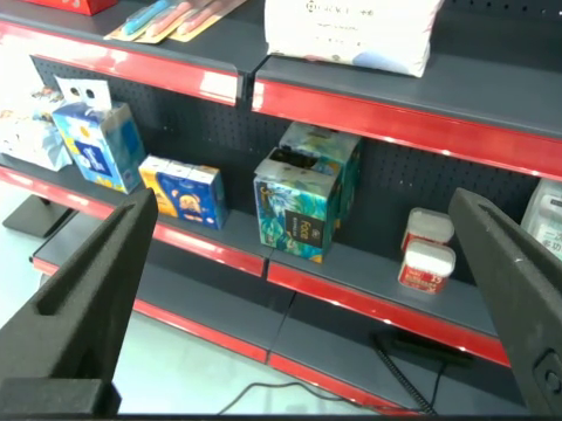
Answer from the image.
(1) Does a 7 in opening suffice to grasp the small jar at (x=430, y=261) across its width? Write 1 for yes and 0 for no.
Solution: 1
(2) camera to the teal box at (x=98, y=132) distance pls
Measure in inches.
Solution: approximately 28.8 in
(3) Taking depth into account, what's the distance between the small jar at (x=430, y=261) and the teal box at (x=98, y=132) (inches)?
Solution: approximately 25.5 in
